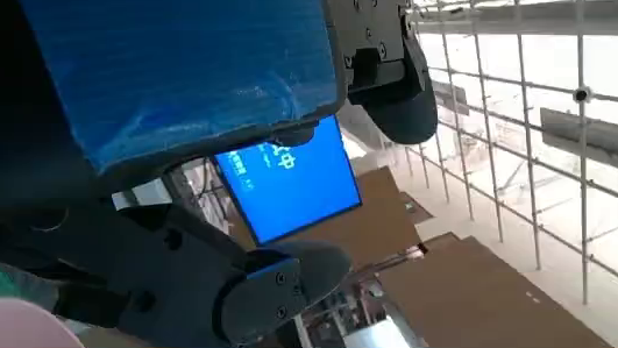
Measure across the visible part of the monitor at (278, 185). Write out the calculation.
Actual span ≈ 36.6 cm
Endpoints: (235, 201), (348, 162)
Span in pixels = sqrt((348 - 235)^2 + (201 - 162)^2) = 120 px
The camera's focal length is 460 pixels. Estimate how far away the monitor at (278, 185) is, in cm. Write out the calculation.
Depth = focal length * actual span / span in pixels = 460 * 36.6 / 120 = 140.3 cm
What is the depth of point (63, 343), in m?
0.334
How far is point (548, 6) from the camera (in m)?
3.099
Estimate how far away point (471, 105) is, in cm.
449.6
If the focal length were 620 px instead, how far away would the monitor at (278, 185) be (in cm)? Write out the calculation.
Depth = focal length * actual span / span in pixels = 620 * 36.6 / 120 = 189.1 cm
